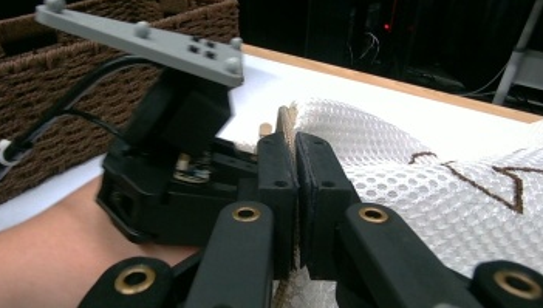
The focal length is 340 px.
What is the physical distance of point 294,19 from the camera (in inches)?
61.37

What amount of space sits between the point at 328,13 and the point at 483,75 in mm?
782

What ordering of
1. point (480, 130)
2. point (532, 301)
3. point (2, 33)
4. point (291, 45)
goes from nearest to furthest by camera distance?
point (532, 301) < point (480, 130) < point (2, 33) < point (291, 45)

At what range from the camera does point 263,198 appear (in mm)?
78

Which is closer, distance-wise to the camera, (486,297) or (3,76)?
(486,297)

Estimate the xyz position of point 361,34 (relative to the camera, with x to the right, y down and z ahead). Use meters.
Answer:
(0.480, -0.640, 1.807)

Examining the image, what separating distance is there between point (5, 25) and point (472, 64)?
71.71 inches

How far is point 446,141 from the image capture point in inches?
14.71

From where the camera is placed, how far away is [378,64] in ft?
6.107

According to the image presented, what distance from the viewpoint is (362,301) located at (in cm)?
6.5

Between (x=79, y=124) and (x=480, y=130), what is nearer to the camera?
(x=79, y=124)

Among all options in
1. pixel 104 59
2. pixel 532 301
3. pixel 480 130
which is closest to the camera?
pixel 532 301

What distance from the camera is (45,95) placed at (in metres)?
0.307

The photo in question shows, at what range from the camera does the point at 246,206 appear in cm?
7.3

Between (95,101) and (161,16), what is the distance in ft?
0.927

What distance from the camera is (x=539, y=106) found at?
4.593 ft

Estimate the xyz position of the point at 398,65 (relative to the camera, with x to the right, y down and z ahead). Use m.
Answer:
(0.675, -0.471, 1.804)

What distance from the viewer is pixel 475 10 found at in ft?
5.237

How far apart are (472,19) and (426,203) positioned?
1.845m

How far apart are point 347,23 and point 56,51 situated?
1571mm

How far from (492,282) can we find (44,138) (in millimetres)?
370

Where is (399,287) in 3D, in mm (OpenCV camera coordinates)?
(19, 20, 51)

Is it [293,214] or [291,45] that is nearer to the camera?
[293,214]
